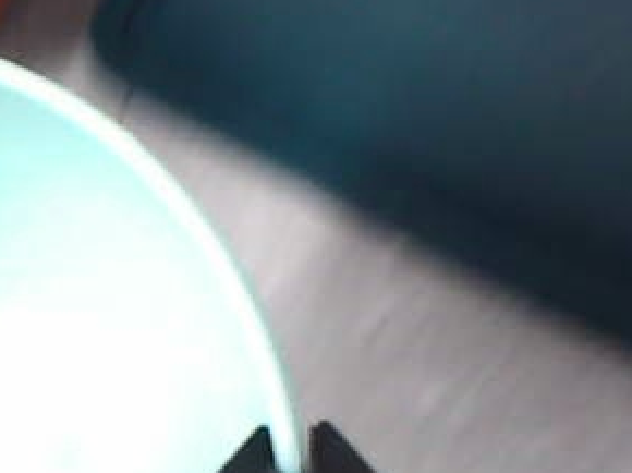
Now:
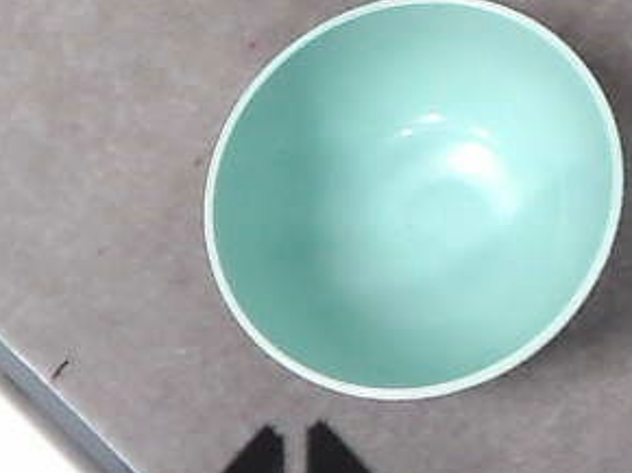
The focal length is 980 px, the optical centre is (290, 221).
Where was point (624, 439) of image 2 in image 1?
out of view
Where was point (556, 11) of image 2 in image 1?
hidden
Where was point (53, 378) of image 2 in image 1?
out of view
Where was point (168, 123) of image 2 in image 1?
out of view
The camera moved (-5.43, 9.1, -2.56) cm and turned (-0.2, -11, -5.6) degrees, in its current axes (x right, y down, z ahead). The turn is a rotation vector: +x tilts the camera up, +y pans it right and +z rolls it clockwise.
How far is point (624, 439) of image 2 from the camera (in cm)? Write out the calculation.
Match in image 1: out of view, so can't triangulate
Depth ≈ 29.0 cm
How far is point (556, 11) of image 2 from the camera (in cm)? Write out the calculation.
Match in image 1: hidden, so can't triangulate
Depth ≈ 33.7 cm
